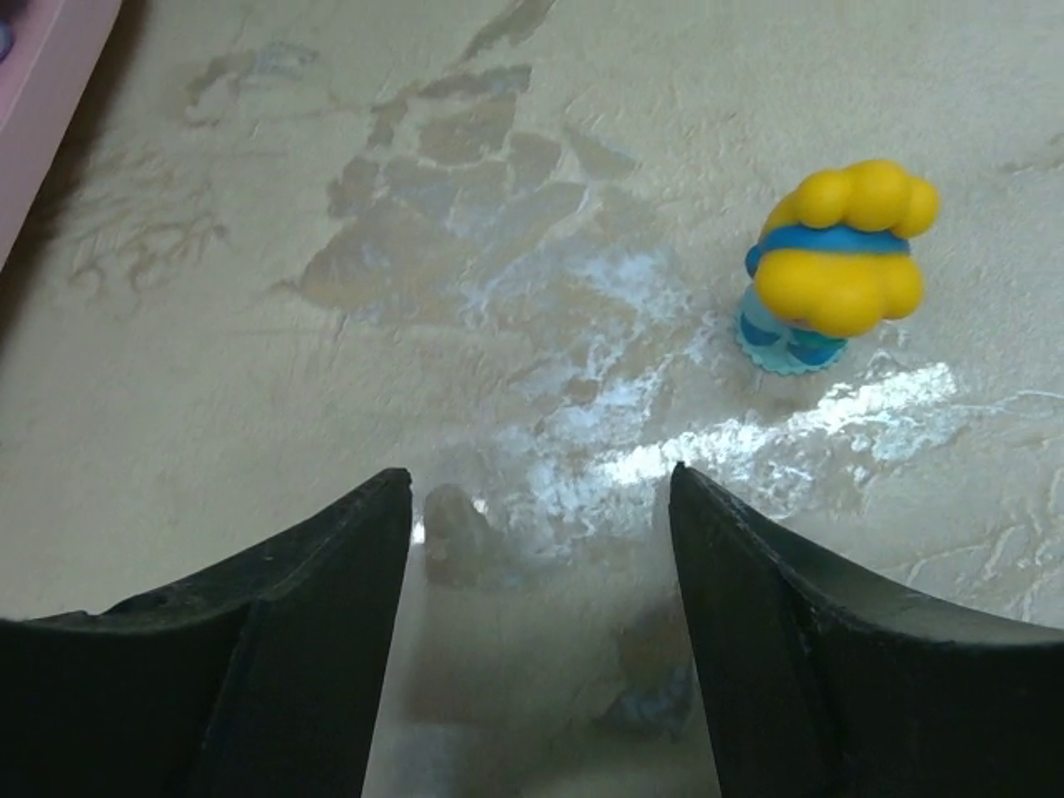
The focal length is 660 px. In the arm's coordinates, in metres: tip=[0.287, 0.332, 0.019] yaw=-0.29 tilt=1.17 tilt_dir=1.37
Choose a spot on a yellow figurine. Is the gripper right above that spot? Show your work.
Yellow figurine: at (833, 270)
Going straight down, the gripper lands at: (547, 494)
Offset right in the image ≈ 0.060 m
Offset up in the image ≈ 0.029 m
Image right, in the arm's axes = (cos(yaw), sin(yaw)) = (cos(-0.29), sin(-0.29)) = (0.958, -0.286)
Image up, in the arm's axes = (-sin(yaw), cos(yaw)) = (0.286, 0.958)
Move = offset right * image right + offset up * image up = 0.060 * (0.958, -0.286) + 0.029 * (0.286, 0.958) = (0.066, 0.011) m
New position = tip + move = (0.287, 0.332) + (0.066, 0.011) = (0.353, 0.343) m
Distance to move = sqrt(0.066^2 + 0.011^2) = 0.067 m
Lined up (within 0.02 m)? 0.067 >= 0.02, so no
